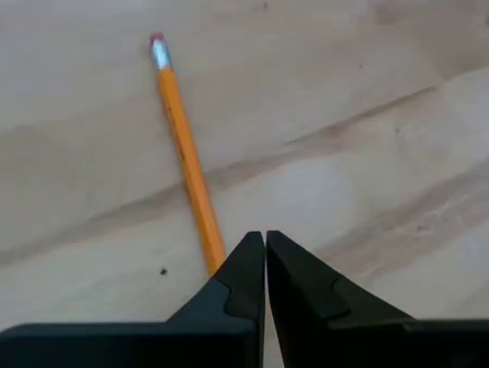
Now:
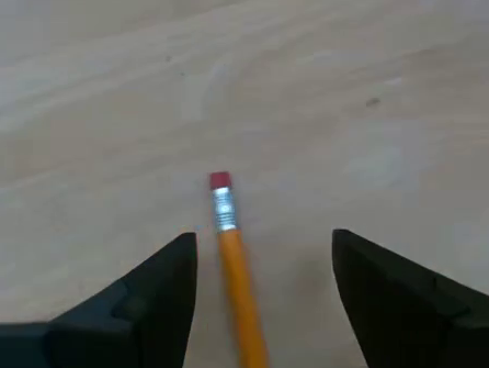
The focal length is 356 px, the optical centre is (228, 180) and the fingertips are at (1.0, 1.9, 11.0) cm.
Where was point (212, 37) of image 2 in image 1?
out of view
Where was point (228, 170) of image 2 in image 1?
[163, 32]
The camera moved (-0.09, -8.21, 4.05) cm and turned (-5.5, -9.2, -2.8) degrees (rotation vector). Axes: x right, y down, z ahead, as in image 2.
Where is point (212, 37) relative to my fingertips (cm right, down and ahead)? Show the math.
Match in image 1: out of view, so can't triangulate
Depth by eye ≈ 13.9 cm
Right of the camera = (x - centre x) × depth / focal length = (212 - 228) × 13.9 / 356 = -0.6 cm
Down from the camera = (y - centre y) × depth / focal length = (37 - 180) × 13.9 / 356 = -5.6 cm
Offset = (right, down, depth) - fingertips = (-0.6, -5.6, 13.9) - (1.0, 1.9, 11.0) = (-1.6, -7.5, 2.9) cm
Would closing now pinch that exact spot? no
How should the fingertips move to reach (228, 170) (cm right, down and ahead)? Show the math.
Match in image 1: (163, 32)
Lens distortion: small
Without the rotation = (163, 32) rotated by (5.5, 9.2, 2.8) degrees = (228, -9)
Shift in y = -9 - 170 = -179 px
Pixels from centre = -9 - 180 = -189 px
Depth = (focal length × move down - pixels from centre × move ahead) / shift = (356 × (-8.21) - (-189) × 4.05) / (-179) = (-2922.76 - (-765.45)) / (-179) = -2157.31 / (-179) = 12.1 cm
Right of the camera = (x - centre x) × depth / focal length = (228 - 228) × 12.1 / 356 = 0.0 cm
Down from the camera = (y - centre y) × depth / focal length = (170 - 180) × 12.1 / 356 = -0.3 cm
Offset = (right, down, depth) - fingertips = (0.0, -0.3, 12.1) - (1.0, 1.9, 11.0) = (-1.0, -2.2, 1.1) cm
Would closing now pinch that exact spot? no
